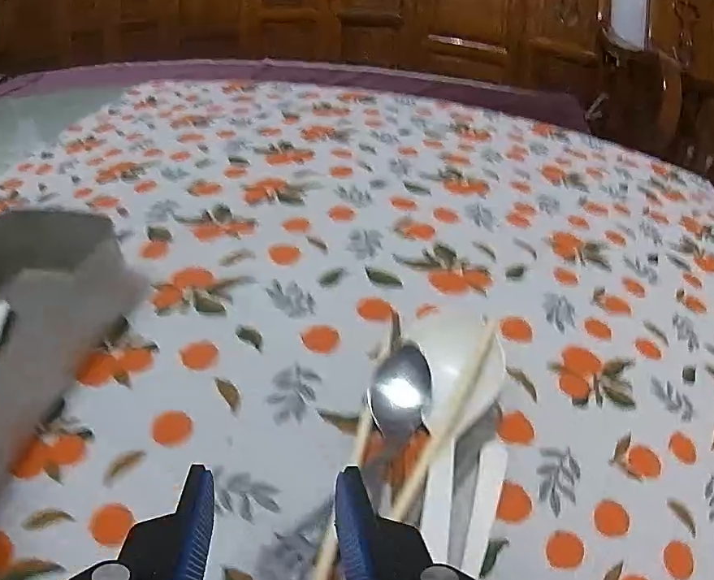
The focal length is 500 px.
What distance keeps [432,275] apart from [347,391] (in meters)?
0.115

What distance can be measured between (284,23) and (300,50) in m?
0.091

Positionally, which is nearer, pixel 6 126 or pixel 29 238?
pixel 29 238

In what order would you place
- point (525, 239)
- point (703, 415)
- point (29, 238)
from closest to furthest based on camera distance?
1. point (703, 415)
2. point (29, 238)
3. point (525, 239)

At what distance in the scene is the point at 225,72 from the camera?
3.709 feet

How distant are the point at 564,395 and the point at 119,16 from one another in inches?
64.01

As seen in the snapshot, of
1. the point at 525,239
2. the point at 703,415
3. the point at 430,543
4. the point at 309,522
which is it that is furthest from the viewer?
the point at 525,239

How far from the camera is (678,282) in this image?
1.173ft

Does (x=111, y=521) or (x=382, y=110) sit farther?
(x=382, y=110)

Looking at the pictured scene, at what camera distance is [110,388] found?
0.237 metres

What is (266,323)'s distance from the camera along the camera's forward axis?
283mm

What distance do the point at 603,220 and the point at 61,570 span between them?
1.552 feet

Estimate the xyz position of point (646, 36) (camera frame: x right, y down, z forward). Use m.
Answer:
(0.773, -0.675, 1.024)

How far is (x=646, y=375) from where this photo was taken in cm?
27.3

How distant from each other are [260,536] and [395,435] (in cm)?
7.7

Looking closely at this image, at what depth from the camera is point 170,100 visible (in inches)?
24.33

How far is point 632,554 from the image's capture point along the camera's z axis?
184mm

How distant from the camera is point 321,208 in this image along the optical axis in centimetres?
38.8

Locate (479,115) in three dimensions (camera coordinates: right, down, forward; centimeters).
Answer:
(16.1, -22.3, 60.1)

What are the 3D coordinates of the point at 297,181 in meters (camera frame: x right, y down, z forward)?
(-0.049, -0.094, 0.423)

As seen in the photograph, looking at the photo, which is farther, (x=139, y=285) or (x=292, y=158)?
(x=292, y=158)

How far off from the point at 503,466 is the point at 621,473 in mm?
70

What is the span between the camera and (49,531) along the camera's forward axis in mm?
171
